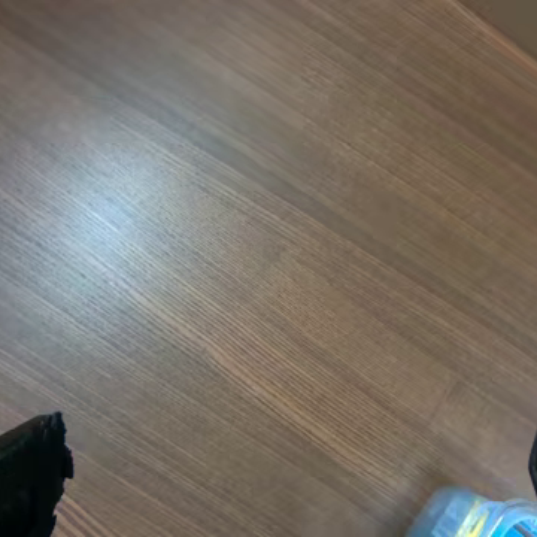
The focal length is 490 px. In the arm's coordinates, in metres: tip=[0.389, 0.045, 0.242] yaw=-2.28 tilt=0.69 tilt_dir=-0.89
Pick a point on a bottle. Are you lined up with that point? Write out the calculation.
Bottle: at (448, 512)
Where the gripper would land if lowered straight down: (248, 394)
Error right in the picture ≈ 0.145 m
Error up in the picture ≈ -0.082 m
Picture right, in the arm's axes = (cos(yaw), sin(yaw)) = (cos(-2.28), sin(-2.28)) = (-0.651, -0.759)
Picture up, in the arm's axes = (-sin(yaw), cos(yaw)) = (0.759, -0.651)
Move = error right × picture right + error up × picture up = 0.145 × (-0.651, -0.759) + (-0.082) × (0.759, -0.651) = (-0.157, -0.057) m
Goal = tip + move = (0.389, 0.045) + (-0.157, -0.057) = (0.232, -0.012) m
Distance to move = √((-0.157)² + (-0.057)²) = 0.167 m
Lined up (within 0.02 m)? 0.167 ≥ 0.02, so no
